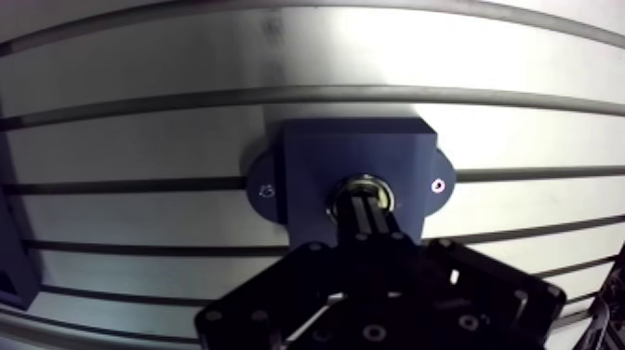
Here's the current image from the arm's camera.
Taking depth into account, the surface at (x=137, y=187) and the surface at (x=480, y=269) are 19.2 cm apart.
Taking depth into account, the surface at (x=198, y=201) and the surface at (x=220, y=259) are 4.5 cm apart.
Taking depth into account, the surface at (x=544, y=160) and the surface at (x=418, y=116) are 10.2 cm apart.
The surface at (x=198, y=201) sits 20.7 cm from the camera.
The distance from the camera to the surface at (x=220, y=259) is 22.8 cm.
Measured from the camera, the surface at (x=137, y=187) sits behind the surface at (x=480, y=269) by 9.4 cm.
The picture puts the surface at (x=464, y=103) at a depth of 18.2 cm.
The surface at (x=544, y=160) sits 19.7 cm from the camera.
